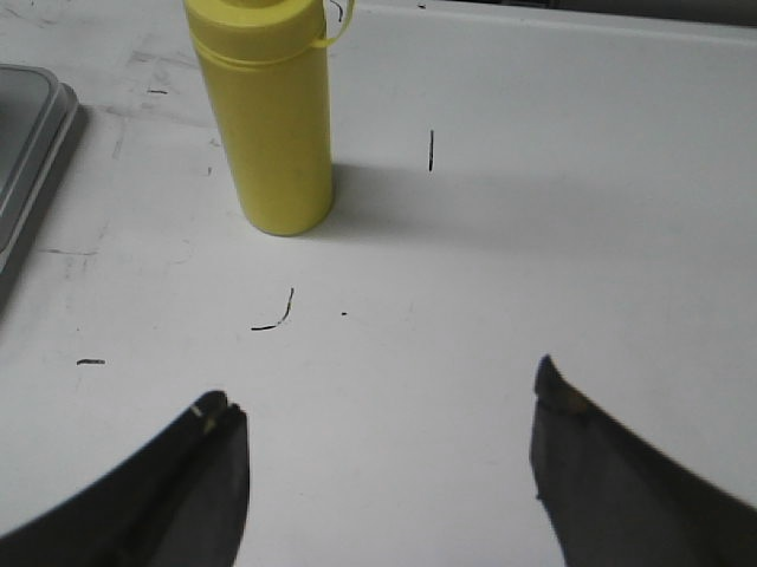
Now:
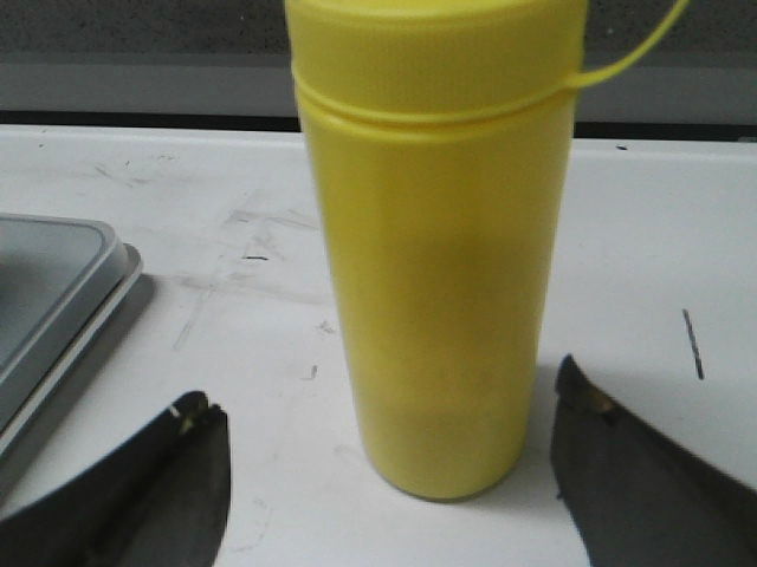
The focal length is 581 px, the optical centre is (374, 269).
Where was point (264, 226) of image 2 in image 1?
[160, 65]
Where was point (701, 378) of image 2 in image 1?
[430, 171]
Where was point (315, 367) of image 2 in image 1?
[210, 168]
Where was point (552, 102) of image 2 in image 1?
[309, 53]
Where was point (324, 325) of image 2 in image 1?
[213, 141]
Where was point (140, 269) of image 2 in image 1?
[77, 103]
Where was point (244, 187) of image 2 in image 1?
[137, 29]
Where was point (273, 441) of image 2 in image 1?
[190, 211]
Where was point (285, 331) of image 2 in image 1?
[187, 145]
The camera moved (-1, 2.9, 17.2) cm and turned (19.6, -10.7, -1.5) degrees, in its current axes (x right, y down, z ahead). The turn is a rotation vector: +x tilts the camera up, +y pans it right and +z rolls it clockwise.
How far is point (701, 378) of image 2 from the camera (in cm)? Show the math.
In image 1: (430, 171)
Lens distortion: small
Without the rotation = (430, 171) rotated by (-19.6, 10.7, 1.5) degrees = (544, 375)
Shift in x = 544 - 701 = -157 px
Pixels from centre = 544 - 374 = 170 px
Depth = (focal length · move right - pixels from centre · move ahead) / shift = (581 · (-1) - 170 · 17.2) / (-157) = (-581 - 2924) / (-157) = -3505 / (-157) = 22.3 cm
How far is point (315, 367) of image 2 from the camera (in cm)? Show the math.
In image 1: (210, 168)
Lens distortion: small
Without the rotation = (210, 168) rotated by (-19.6, 10.7, 1.5) degrees = (324, 367)
Shift in x = 324 - 315 = 9 px, too small to triangulate
Depth by eye ≈ 24.9 cm
